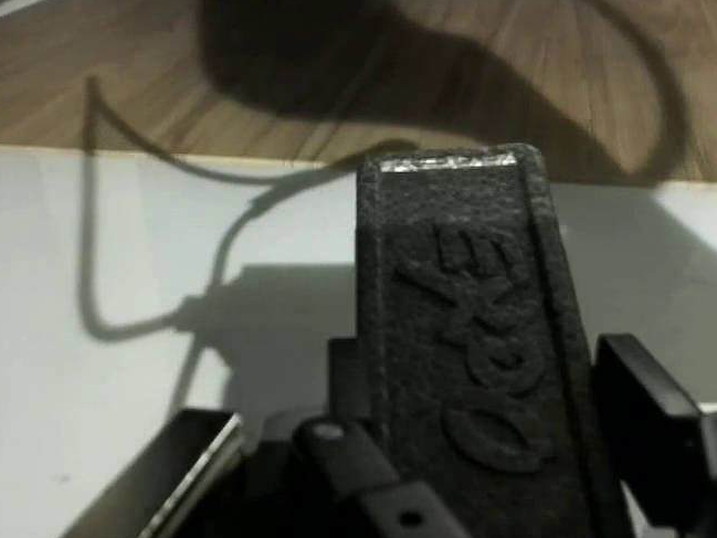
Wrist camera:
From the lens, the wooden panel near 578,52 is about 0.741 metres away.
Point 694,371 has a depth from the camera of 0.324 metres.
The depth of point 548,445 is 0.156 metres.
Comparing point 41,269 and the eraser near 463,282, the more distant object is point 41,269.
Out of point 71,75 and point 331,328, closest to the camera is point 331,328.
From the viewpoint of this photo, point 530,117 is 0.595 metres away.
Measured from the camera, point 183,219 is 0.467 metres away.
